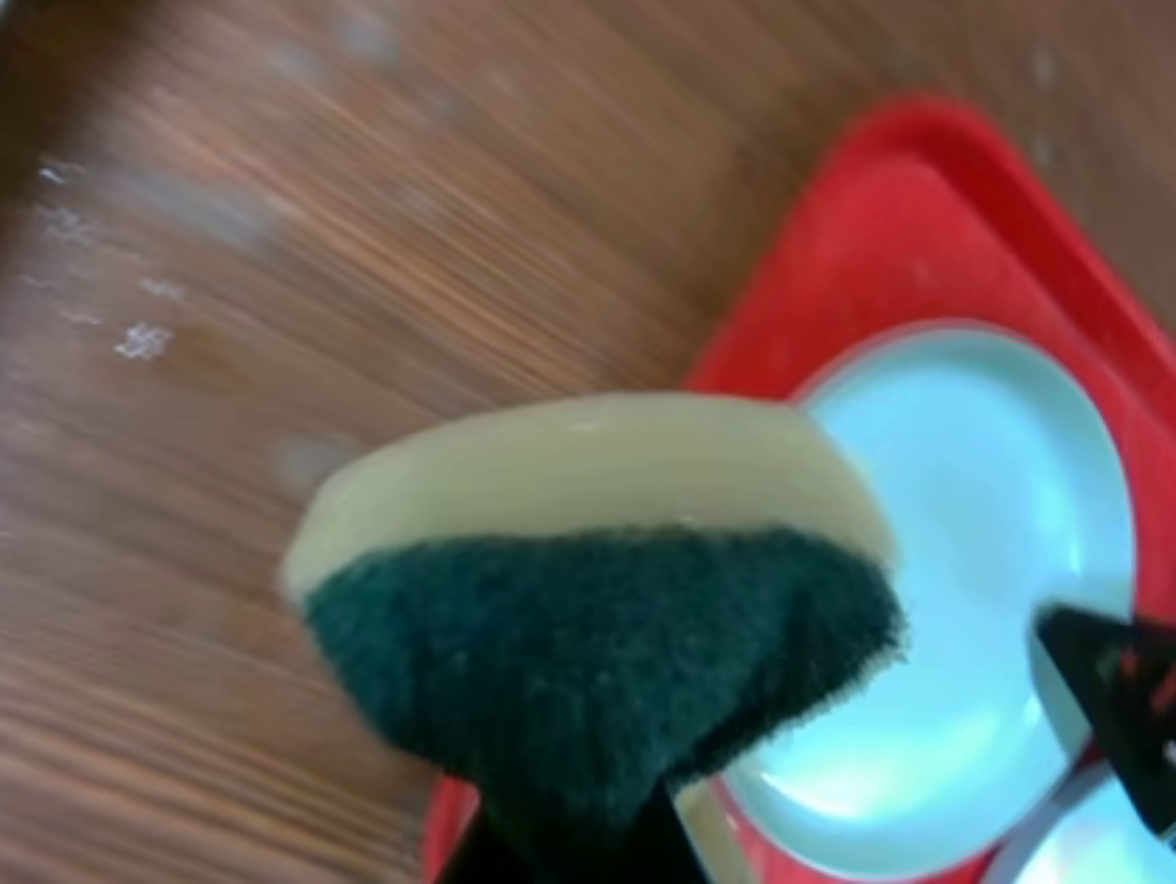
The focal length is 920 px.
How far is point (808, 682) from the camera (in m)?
0.08
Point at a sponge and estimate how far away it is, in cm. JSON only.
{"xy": [583, 575], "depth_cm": 7.7}
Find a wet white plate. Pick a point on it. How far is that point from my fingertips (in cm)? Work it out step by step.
Where the fingertips would meet: pixel (573, 817), depth ≈ 9.5 cm
Wet white plate: pixel (882, 789), depth ≈ 32.7 cm
Forward = object depth - fingertip depth = 32.7 - 9.5 = 23.2 cm
Right of the fingertips ≈ 10.9 cm
Down from the fingertips ≈ 7.3 cm
Straight-line distance = √(forward² + right² + down²) = √(23.2² + 10.9² + 7.3²) = 26.7 cm
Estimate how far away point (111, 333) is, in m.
0.21
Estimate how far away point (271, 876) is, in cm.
24.5
